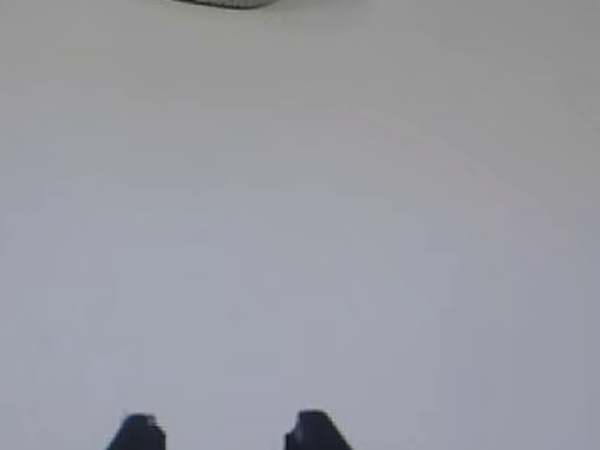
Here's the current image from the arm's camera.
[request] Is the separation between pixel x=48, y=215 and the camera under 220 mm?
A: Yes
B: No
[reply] B
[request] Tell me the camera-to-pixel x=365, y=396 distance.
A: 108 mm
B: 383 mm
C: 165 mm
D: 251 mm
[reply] B
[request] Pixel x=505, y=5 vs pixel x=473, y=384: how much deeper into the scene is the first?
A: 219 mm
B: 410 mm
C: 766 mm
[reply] A
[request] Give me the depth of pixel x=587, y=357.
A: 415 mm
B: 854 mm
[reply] A
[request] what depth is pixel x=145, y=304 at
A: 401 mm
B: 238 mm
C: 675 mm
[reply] A
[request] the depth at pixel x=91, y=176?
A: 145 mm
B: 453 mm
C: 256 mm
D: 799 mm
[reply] B
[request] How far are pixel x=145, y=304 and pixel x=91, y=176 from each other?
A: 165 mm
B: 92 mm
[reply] B
